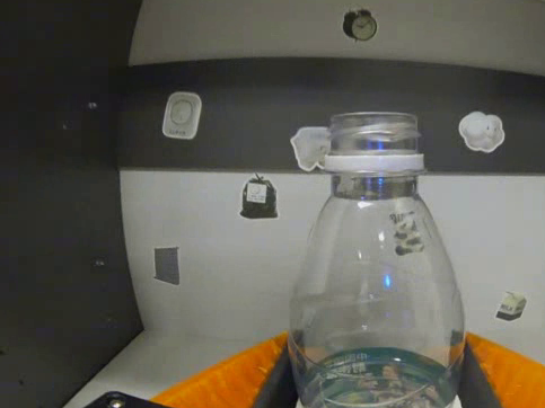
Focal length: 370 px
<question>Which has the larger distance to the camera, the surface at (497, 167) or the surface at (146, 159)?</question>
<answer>My answer is the surface at (146, 159).</answer>
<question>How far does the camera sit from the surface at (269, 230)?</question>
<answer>0.335 m or so.</answer>
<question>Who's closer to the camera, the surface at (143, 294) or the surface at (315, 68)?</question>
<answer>It's the surface at (315, 68).</answer>
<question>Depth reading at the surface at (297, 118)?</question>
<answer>Roughly 0.315 m.</answer>
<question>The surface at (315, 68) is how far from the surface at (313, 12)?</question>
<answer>Roughly 0.068 m in a straight line.</answer>
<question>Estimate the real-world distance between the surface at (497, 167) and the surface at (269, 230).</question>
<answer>Around 0.228 m.</answer>
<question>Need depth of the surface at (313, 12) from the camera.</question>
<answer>Estimated at 0.302 m.</answer>
